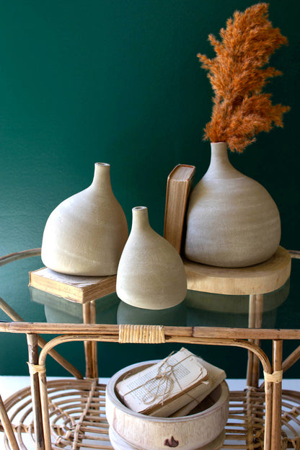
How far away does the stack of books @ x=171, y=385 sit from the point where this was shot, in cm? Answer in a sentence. From the viewpoint of this photo, the stack of books @ x=171, y=385 is 144.9 centimeters away.
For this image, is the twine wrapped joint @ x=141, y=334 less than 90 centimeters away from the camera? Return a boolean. false
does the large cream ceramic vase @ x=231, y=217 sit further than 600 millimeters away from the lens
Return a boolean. true
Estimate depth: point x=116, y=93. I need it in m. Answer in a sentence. From the viewpoint of this photo, point x=116, y=93 is 1.691 meters away.
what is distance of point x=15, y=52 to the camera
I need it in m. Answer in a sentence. Seen from the camera, point x=15, y=52 lies at a depth of 1.681 meters.
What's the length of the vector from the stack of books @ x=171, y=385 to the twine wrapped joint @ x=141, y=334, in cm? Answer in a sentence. Measured in 3D, the distance from the stack of books @ x=171, y=385 to the twine wrapped joint @ x=141, y=334 is 28.6 centimeters.
